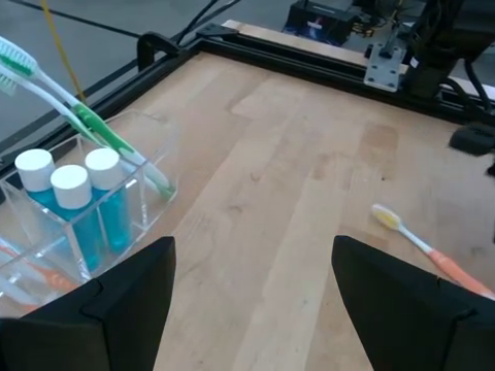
Along the approach direction, how far must the gripper still advance to reach the toothbrush located at (387, 216)?
A. 0.213 m
B. 0.106 m
Answer: A.
Figure out whether the toothbrush located at (387, 216) lies left or right of the hand.
A. right
B. left
Answer: A.
